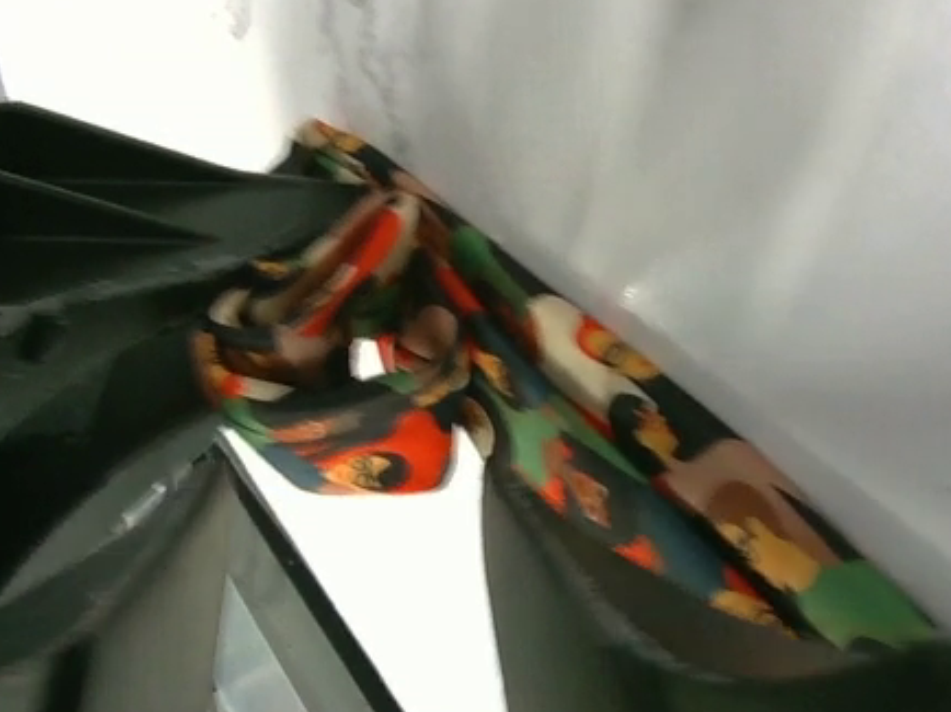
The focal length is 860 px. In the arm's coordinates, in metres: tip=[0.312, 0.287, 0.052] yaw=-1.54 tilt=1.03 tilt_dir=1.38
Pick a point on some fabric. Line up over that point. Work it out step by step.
Fabric: pixel (489, 353)
Where the gripper would land: (489, 419)
Error right in the picture: about -0.006 m
Error up in the picture: about 0.011 m
Picture right, in the arm's axes = (cos(yaw), sin(yaw)) = (cos(-1.54), sin(-1.54)) = (0.031, -1.000)
Picture up, in the arm's axes = (-sin(yaw), cos(yaw)) = (1.000, 0.031)
Move = error right * picture right + error up * picture up = -0.006 * (0.031, -1.000) + 0.011 * (1.000, 0.031) = (0.011, 0.006) m
Goal = tip + move = (0.312, 0.287) + (0.011, 0.006) = (0.323, 0.293) m
Length of the move = sqrt(0.011^2 + 0.006^2) = 0.013 m
Lined up to begin with (within 0.02 m)? 0.013 < 0.02, so yes
